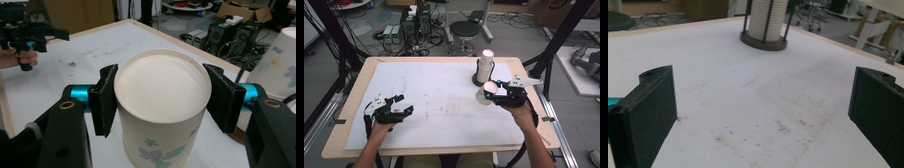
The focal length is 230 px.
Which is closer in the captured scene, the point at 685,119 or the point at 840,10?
the point at 685,119

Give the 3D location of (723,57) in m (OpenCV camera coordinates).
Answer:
(-0.059, -0.049, 0.402)

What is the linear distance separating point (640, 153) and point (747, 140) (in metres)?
0.171

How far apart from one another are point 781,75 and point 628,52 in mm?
250

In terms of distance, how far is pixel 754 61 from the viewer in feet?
1.337

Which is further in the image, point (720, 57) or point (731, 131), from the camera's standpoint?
point (720, 57)

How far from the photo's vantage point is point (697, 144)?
0.703 ft

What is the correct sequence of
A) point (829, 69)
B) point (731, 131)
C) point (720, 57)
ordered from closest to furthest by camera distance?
1. point (731, 131)
2. point (720, 57)
3. point (829, 69)

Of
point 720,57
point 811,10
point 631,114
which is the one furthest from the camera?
point 811,10

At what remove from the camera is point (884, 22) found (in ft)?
9.559

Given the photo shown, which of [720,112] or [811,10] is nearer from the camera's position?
[720,112]

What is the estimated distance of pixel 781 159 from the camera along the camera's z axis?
0.728 ft

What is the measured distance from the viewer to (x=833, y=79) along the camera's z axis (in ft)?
1.344

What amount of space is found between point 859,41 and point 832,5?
6.740 ft

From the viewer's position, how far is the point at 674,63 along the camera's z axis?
1.133ft

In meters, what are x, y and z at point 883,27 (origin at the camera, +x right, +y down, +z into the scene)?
(1.635, -0.725, 2.967)

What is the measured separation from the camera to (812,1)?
3.686m

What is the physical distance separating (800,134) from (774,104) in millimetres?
56

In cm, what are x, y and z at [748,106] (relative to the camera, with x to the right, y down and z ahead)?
(-1.0, 2.7, 28.7)

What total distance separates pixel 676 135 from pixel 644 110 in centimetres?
15.9

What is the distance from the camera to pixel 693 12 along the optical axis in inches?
105.08

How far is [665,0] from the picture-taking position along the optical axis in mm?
2735

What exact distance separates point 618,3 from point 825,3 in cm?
380.4
